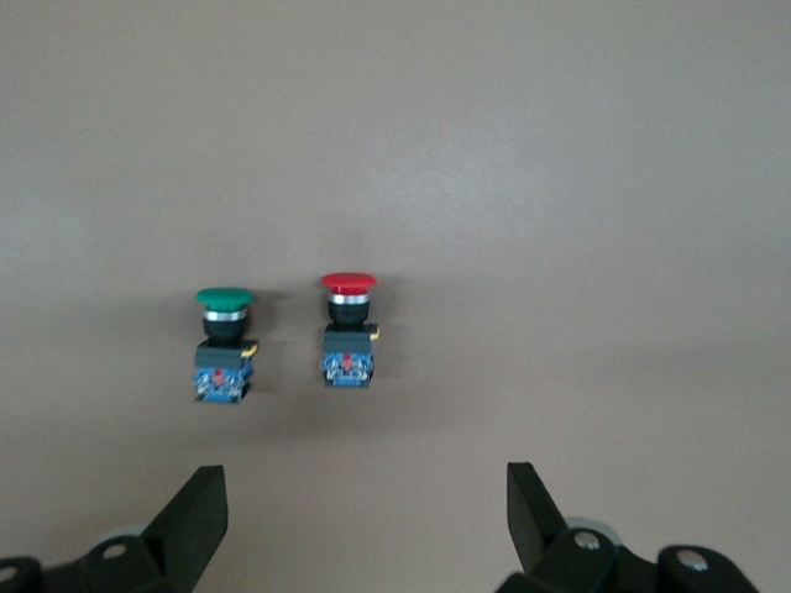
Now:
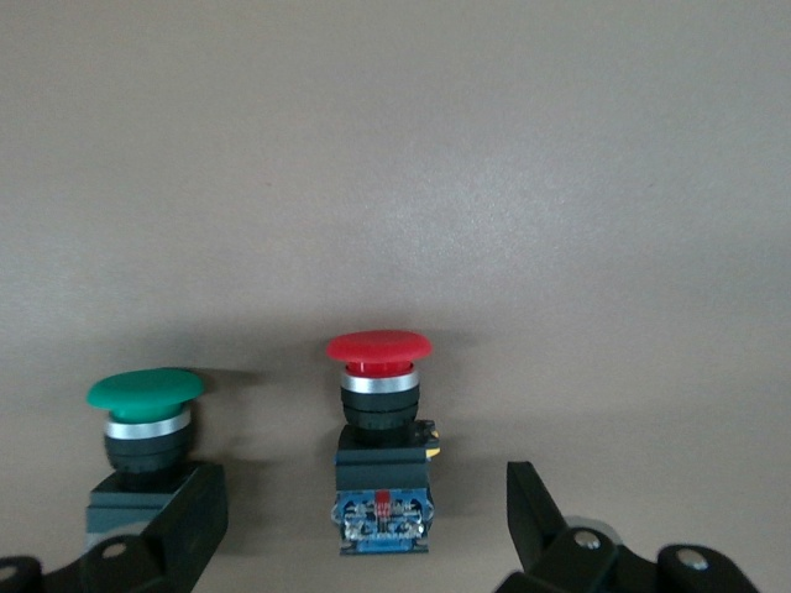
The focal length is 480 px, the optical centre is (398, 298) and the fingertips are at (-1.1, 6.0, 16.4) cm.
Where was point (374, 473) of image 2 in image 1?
[343, 344]
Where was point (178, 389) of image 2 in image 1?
[242, 296]
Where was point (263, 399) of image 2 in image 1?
[285, 307]
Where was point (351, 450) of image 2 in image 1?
[331, 332]
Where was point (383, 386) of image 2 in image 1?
[350, 300]
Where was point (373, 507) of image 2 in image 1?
[341, 362]
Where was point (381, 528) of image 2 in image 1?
[345, 373]
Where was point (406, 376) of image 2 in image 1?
[362, 295]
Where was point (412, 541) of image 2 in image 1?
[361, 381]
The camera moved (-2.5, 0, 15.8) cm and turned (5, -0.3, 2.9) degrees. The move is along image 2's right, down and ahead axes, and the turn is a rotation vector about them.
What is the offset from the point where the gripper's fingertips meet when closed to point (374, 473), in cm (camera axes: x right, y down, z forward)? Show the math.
Same point in image 1: (343, 344)
Lens distortion: small
Without the rotation = (343, 344) rotated by (-5, 0.3, -2.9) degrees = (348, 389)
Parallax in y = 389 - 473 = -84 px
Pixels from centre = 389 - 298 = 91 px
Depth = (focal length * move down - pixels from centre * move ahead) / parallax = (480 * 0 - 91 * 15.8) / (-84) = (0 - 1437.8) / (-84) = -1437.8 / (-84) = 17.1 cm
Right of the camera = (x - centre x) * depth / focal length = (374 - 398) * 17.1 / 480 = -0.9 cm
Down from the camera = (y - centre y) * depth / focal length = (473 - 298) * 17.1 / 480 = 6.2 cm
From the fingertips = (right, down, depth) - fingertips = (-0.9, 6.2, 17.1) - (-1.1, 6.0, 16.4) = (0.2, 0.2, 0.7) cm
Would the fingertips close on that exact spot? maybe
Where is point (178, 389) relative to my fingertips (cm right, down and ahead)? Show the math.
Same point in image 1: (242, 296)
Lens distortion: small
Without the rotation = (242, 296) rotated by (-5, 0.3, -2.9) degrees = (245, 346)
Parallax in x = 245 - 178 = 67 px
Pixels from centre = 245 - 398 = -153 px
Depth = (focal length * move right - pixels from centre * move ahead) / parallax = (480 * (-2.5) - (-153) * 15.8) / 67 = (-1200 - (-2417.4)) / 67 = 1217.4 / 67 = 18.2 cm
Right of the camera = (x - centre x) * depth / focal length = (178 - 398) * 18.2 / 480 = -8.3 cm
Down from the camera = (y - centre y) * depth / focal length = (389 - 298) * 18.2 / 480 = 3.5 cm
From the fingertips = (right, down, depth) - fingertips = (-8.3, 3.5, 18.2) - (-1.1, 6.0, 16.4) = (-7.2, -2.5, 1.8) cm
Would the fingertips close on that exact spot? no
